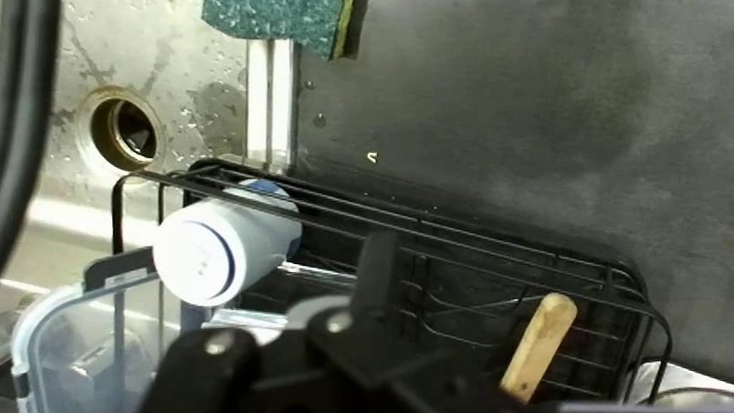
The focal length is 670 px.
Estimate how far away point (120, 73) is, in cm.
74.6
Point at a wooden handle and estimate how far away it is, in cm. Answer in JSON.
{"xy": [551, 322], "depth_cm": 49.1}
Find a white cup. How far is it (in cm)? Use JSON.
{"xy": [223, 242], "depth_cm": 44.7}
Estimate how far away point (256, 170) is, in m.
0.531
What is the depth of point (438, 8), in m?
0.507
